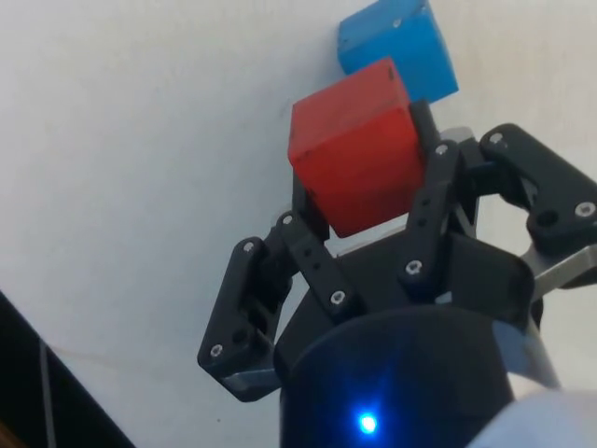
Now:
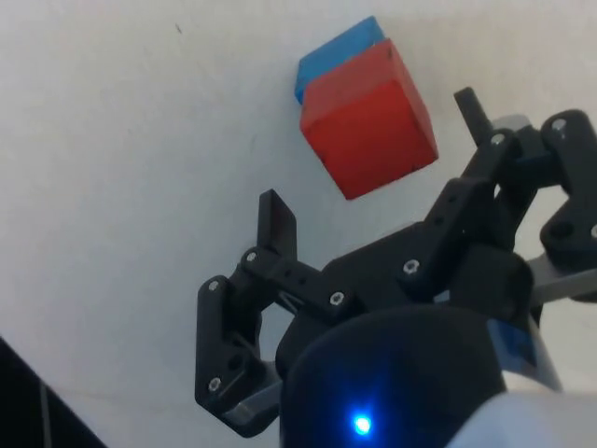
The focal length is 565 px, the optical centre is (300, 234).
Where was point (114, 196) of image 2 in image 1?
[134, 155]
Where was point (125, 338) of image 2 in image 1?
[132, 301]
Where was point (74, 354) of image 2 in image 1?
[77, 315]
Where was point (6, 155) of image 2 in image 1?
[26, 105]
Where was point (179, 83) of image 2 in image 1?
[214, 40]
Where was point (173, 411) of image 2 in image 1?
[174, 377]
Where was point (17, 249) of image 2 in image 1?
[28, 204]
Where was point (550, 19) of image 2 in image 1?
out of view
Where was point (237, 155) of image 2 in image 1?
[266, 119]
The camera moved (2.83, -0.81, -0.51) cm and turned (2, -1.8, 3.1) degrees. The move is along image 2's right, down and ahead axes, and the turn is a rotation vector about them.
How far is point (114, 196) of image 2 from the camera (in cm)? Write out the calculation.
Same point in image 1: (134, 155)
Lens distortion: small
Without the rotation = (134, 155) rotated by (-2, 1.8, -3.1) degrees = (150, 184)
Disparity in x = 150 - 114 = 36 px
Pixels from centre = 150 - 300 = -150 px
Depth = (focal length * move right - pixels from centre * move ahead) / disparity = (565 * 2.83 - (-150) * (-0.51)) / 36 = (1598.95 - 76.5) / 36 = 1522.45 / 36 = 42.3 cm
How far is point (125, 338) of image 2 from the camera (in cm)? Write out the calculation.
Same point in image 1: (132, 301)
Lens distortion: small
Without the rotation = (132, 301) rotated by (-2, 1.8, -3.1) degrees = (155, 329)
Disparity in x = 155 - 125 = 30 px
Pixels from centre = 155 - 300 = -145 px
Depth = (focal length * move right - pixels from centre * move ahead) / disparity = (565 * 2.83 - (-145) * (-0.51)) / 30 = (1598.95 - 73.95) / 30 = 1525 / 30 = 50.8 cm
